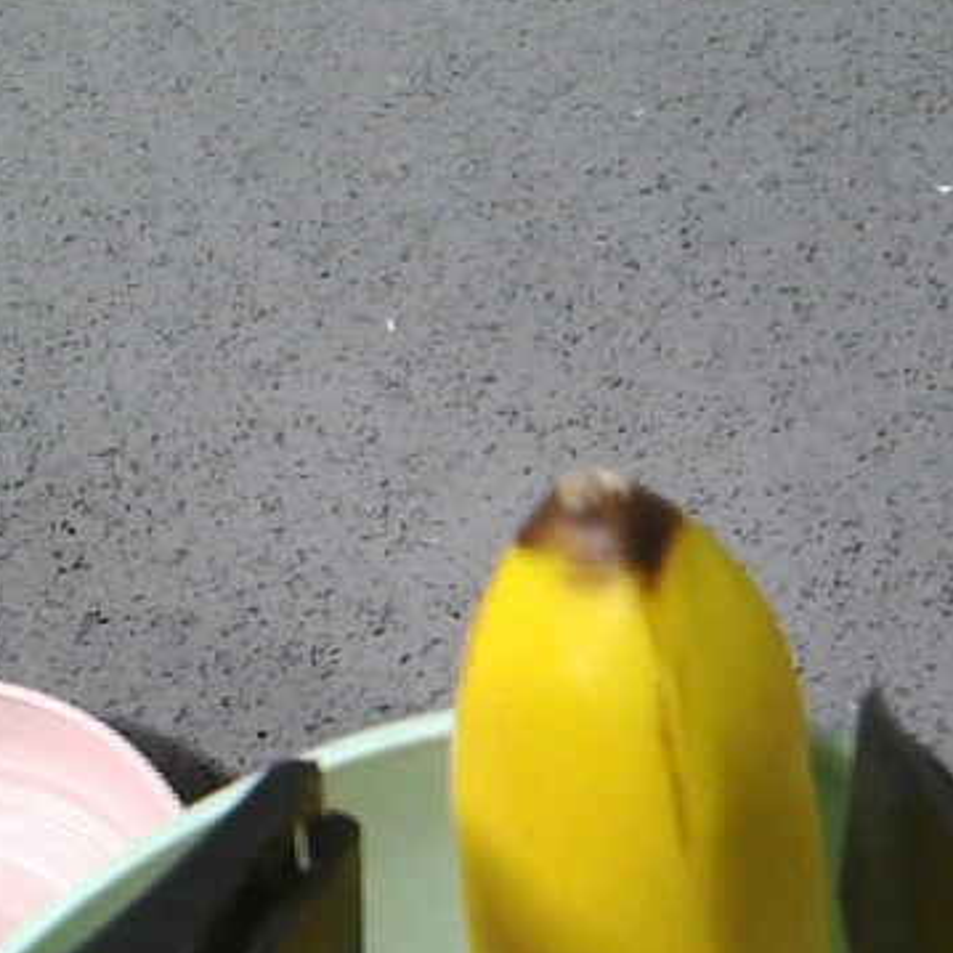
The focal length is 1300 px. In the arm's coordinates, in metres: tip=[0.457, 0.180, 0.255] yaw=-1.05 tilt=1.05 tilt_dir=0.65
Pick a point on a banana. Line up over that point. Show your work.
Banana: at (633, 755)
Spot straight below the gripper: (601, 845)
Error right in the image: about 0.006 m
Error up in the image: about 0.004 m
Image right, in the arm's axes = (cos(yaw), sin(yaw)) = (cos(-1.05), sin(-1.05)) = (0.498, -0.867)
Image up, in the arm's axes = (-sin(yaw), cos(yaw)) = (0.867, 0.498)
Move = error right * image right + error up * image up = 0.006 * (0.498, -0.867) + 0.004 * (0.867, 0.498) = (0.006, -0.003) m
Target = tip + move = (0.457, 0.180) + (0.006, -0.003) = (0.463, 0.177) m
Length of the move = sqrt(0.006^2 + (-0.003)^2) = 0.007 m
Lined up to begin with (within 0.02 m)? 0.007 < 0.02, so yes
